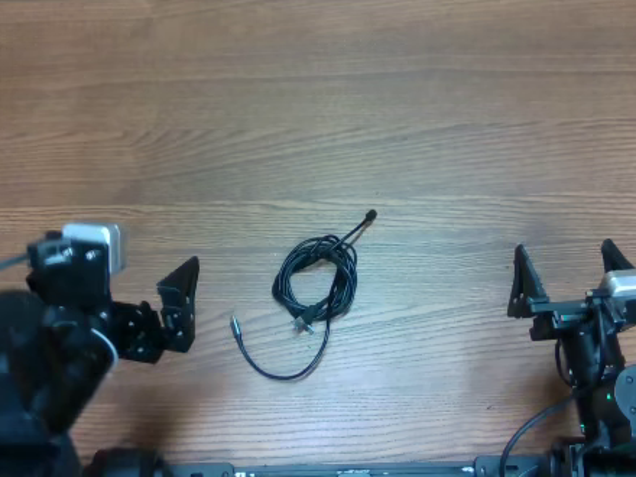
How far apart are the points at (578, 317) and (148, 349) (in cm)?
43.0
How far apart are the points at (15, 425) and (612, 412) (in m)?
0.50
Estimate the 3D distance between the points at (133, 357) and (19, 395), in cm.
14.7
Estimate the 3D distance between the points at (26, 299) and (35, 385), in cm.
5.8
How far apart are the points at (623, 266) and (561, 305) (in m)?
0.09
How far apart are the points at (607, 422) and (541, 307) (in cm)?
12.5
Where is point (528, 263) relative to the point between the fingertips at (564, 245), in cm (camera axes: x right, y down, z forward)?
-5.0, 1.9, -2.8
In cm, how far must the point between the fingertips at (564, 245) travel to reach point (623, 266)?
6.5
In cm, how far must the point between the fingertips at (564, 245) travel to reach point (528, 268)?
6.5
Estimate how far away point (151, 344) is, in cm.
55.1
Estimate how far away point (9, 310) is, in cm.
44.4
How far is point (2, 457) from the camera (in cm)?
43.9
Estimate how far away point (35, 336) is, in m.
0.43
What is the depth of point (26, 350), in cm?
43.2
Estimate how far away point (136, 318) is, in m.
0.54
